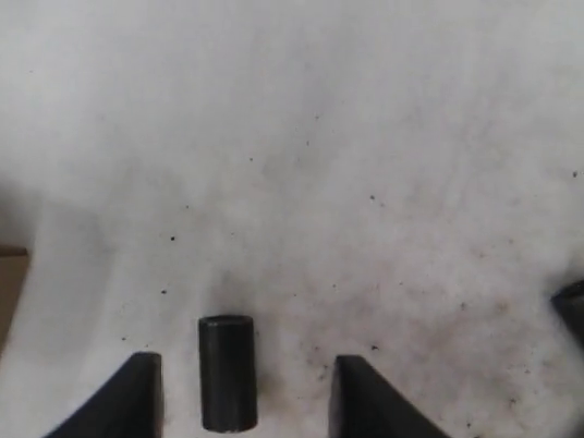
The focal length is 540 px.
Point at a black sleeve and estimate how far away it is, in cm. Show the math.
Position in the image: (227, 374)
Edges: (225, 315), (230, 431)
Span in the image = sqrt((230 - 225)**2 + (431 - 315)**2) = 116 px
Physical span ~ 3.5 cm
Depth = focal length * physical span / span in the image = 540 * 3.5 / 116 = 16.3 cm
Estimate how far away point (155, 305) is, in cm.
18.3
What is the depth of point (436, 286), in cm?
17.4
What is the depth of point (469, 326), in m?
0.17
